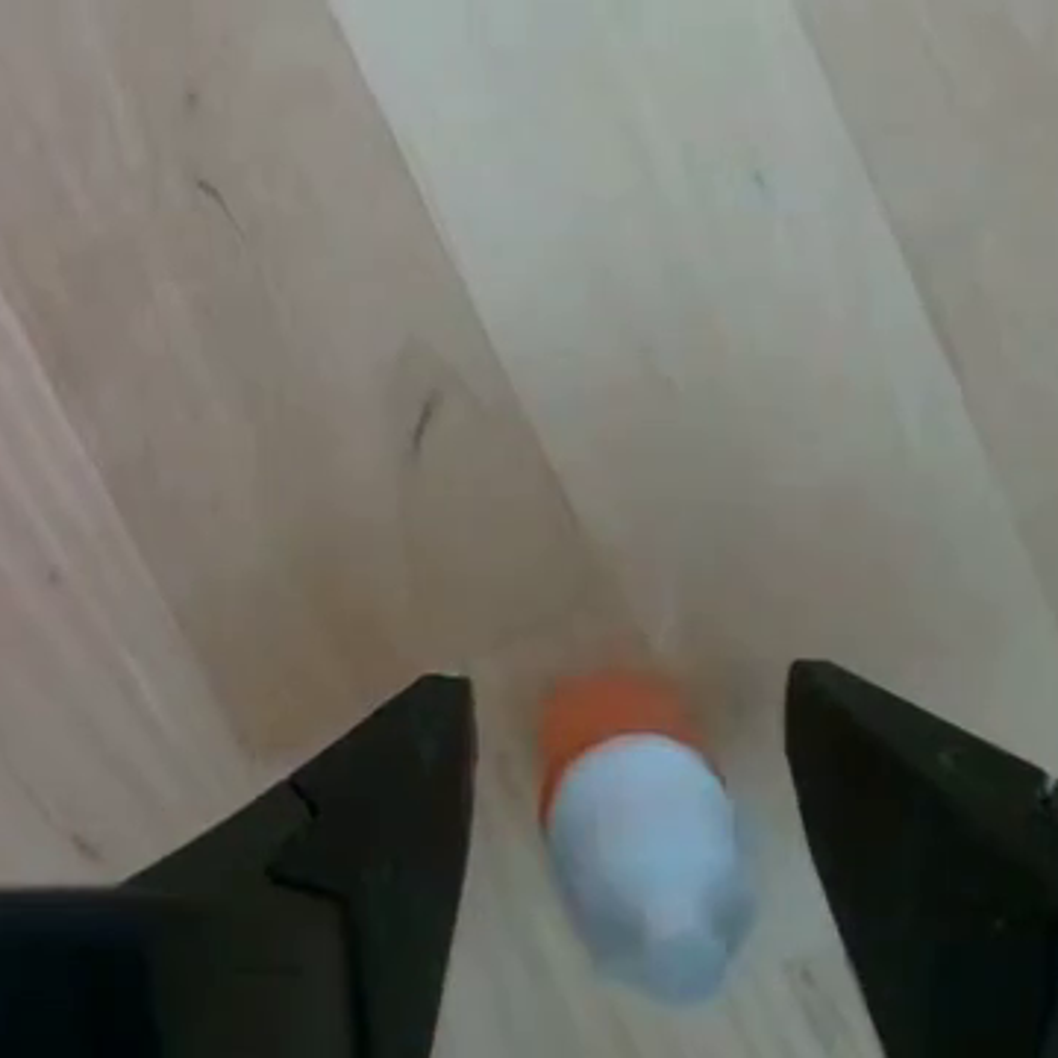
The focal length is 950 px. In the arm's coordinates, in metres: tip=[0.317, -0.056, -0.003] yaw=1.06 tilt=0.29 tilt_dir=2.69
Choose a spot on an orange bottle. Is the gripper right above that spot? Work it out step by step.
Orange bottle: pixel (633, 818)
Where the gripper would land: (632, 696)
Offset right in the picture: about -0.002 m
Offset up in the picture: about -0.005 m
Picture right, in the arm's axes = (cos(yaw), sin(yaw)) = (cos(1.06), sin(1.06)) = (0.489, 0.872)
Picture up, in the arm's axes = (-sin(yaw), cos(yaw)) = (-0.872, 0.489)
Move = offset right * picture right + offset up * picture up = -0.002 * (0.489, 0.872) + (-0.005) * (-0.872, 0.489) = (0.003, -0.004) m
New position = tip + move = (0.317, -0.056) + (0.003, -0.004) = (0.320, -0.060) m
Distance to move = sqrt(0.003^2 + (-0.004)^2) = 0.005 m
Lined up (within 0.02 m)? 0.005 < 0.02, so yes
